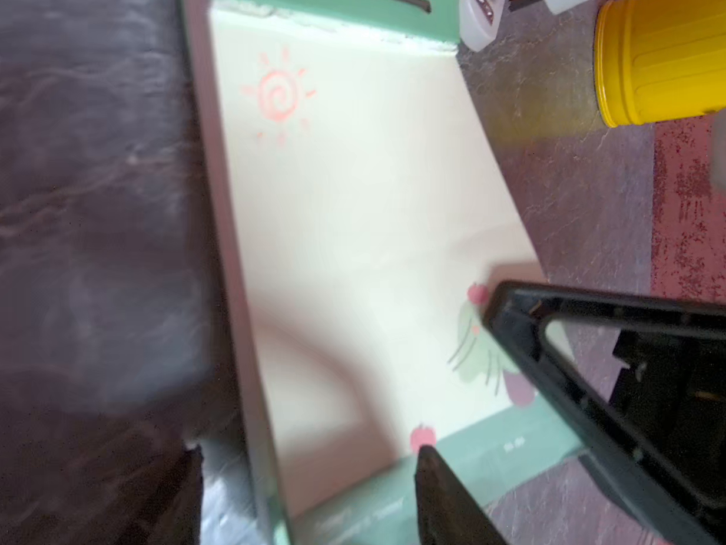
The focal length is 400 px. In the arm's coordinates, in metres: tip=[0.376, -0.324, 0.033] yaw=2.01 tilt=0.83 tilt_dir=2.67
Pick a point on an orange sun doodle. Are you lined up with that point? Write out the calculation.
Orange sun doodle: pixel (280, 94)
Spot straight below the gripper: (310, 467)
Error right in the picture: about -0.008 m
Error up in the picture: about 0.082 m
Picture right, in the arm's axes = (cos(yaw), sin(yaw)) = (cos(2.01), sin(2.01)) = (-0.425, 0.905)
Picture up, in the arm's axes = (-sin(yaw), cos(yaw)) = (-0.905, -0.425)
Move = error right * picture right + error up * picture up = -0.008 * (-0.425, 0.905) + 0.082 * (-0.905, -0.425) = (-0.071, -0.042) m
Target = tip + move = (0.376, -0.324) + (-0.071, -0.042) = (0.305, -0.366) m
Length of the move = sqrt((-0.071)^2 + (-0.042)^2) = 0.082 m
Lined up (within 0.02 m)? 0.082 >= 0.02, so no
